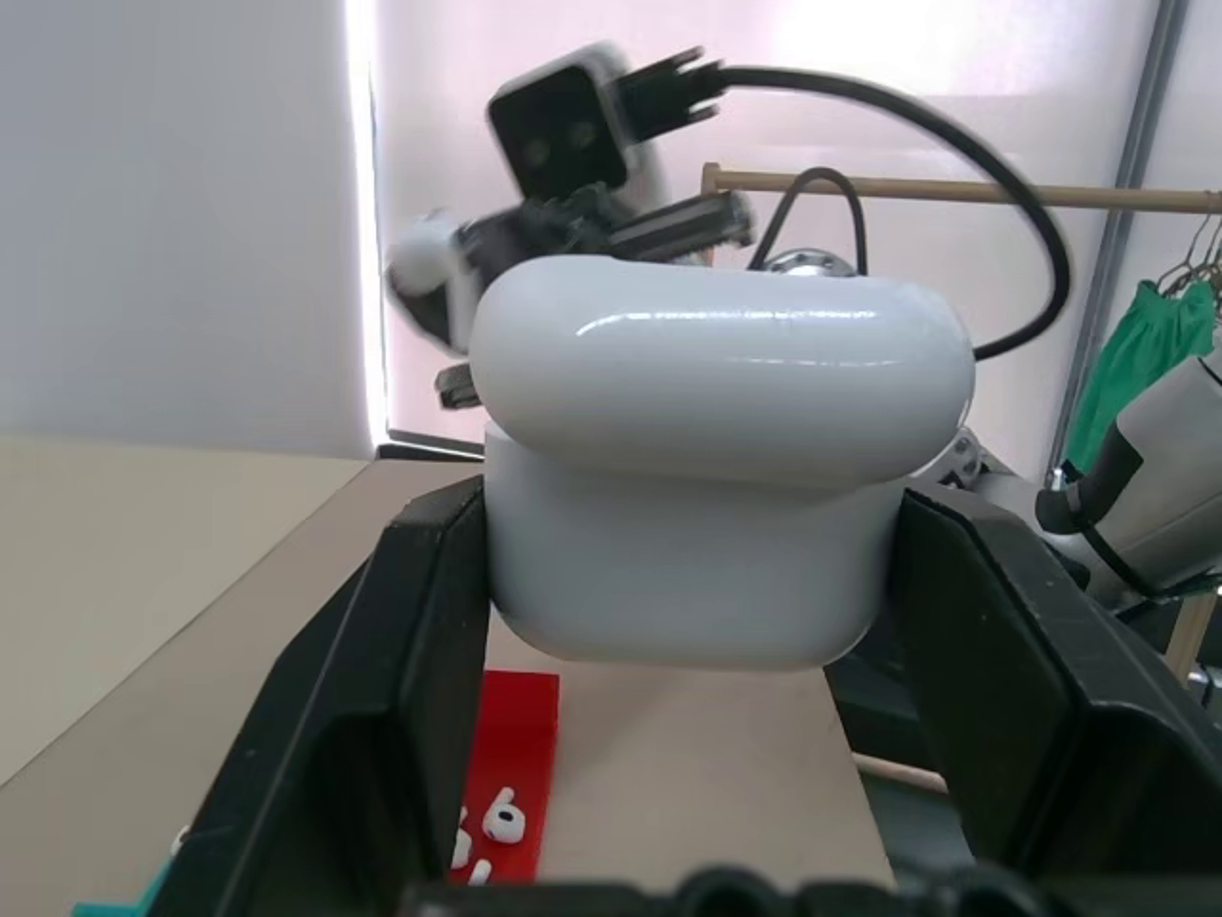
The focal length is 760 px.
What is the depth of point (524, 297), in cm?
7.7
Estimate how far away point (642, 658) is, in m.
0.095
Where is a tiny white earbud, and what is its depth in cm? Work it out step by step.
Pixel: (503, 820)
Edges: (504, 788), (504, 843)
Apparent size = 843 − 788 = 55 px
Actual size ≈ 2.4 cm
Distance from the camera = focal length × actual size ÷ apparent size = 760 × 2.4 ÷ 55 = 33.2 cm
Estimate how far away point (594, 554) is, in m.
0.089
